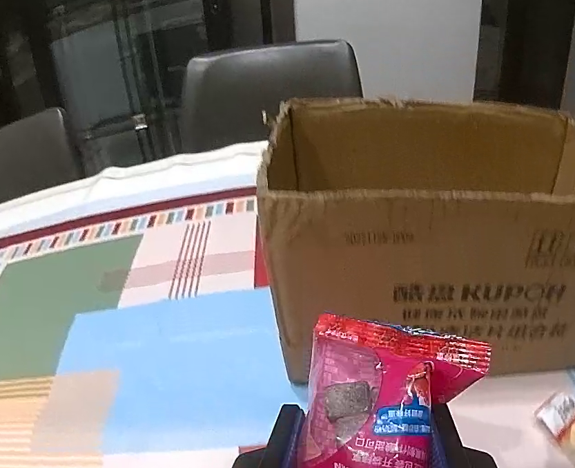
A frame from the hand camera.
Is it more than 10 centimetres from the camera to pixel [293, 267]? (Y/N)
Y
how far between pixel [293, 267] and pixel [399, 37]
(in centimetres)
123.3 centimetres
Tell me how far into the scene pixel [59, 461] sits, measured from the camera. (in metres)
0.247 metres
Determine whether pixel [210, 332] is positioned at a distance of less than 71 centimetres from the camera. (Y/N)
Y
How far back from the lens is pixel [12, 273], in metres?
0.463 metres
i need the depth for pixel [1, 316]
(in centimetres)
39.6 centimetres
